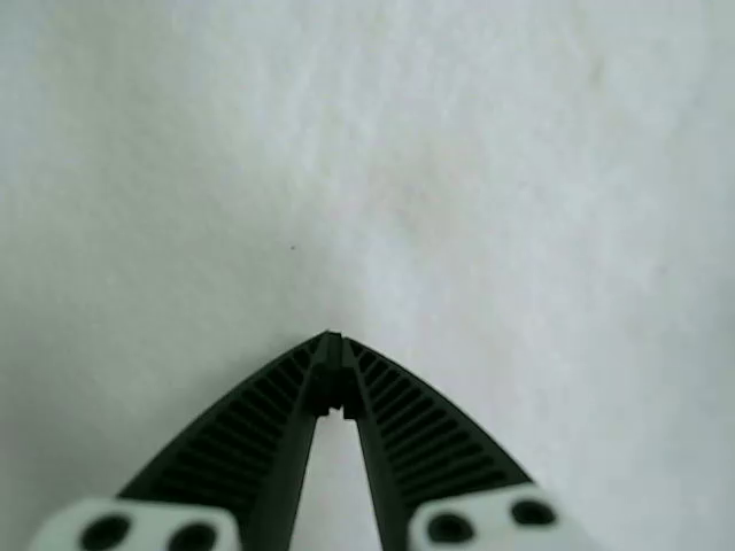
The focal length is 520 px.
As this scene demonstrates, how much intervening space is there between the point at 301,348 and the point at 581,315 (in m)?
0.069

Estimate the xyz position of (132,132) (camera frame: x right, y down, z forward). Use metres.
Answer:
(-0.061, -0.038, 0.136)

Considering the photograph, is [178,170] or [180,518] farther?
[178,170]

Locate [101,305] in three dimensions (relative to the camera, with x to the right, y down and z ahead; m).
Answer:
(-0.072, 0.008, 0.141)

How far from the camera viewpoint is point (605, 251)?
12.6 cm

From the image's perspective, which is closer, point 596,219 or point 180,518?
point 180,518

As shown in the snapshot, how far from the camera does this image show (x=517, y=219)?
0.128m

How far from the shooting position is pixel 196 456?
0.086 m

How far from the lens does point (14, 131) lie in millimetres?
140

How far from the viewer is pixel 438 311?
131 millimetres

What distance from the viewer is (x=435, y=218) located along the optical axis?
13.0 cm

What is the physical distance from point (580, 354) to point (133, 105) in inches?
5.14

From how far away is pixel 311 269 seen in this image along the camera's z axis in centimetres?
13.4

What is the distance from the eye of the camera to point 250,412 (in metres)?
0.098

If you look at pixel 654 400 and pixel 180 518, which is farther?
pixel 654 400

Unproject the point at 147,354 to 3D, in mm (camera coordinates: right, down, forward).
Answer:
(-59, 21, 140)

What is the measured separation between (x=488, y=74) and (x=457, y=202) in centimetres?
3.2

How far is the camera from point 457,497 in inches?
3.10

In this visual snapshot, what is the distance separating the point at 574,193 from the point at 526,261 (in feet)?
0.065

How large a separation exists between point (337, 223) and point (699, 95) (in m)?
0.091

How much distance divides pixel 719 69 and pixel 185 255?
0.138 m
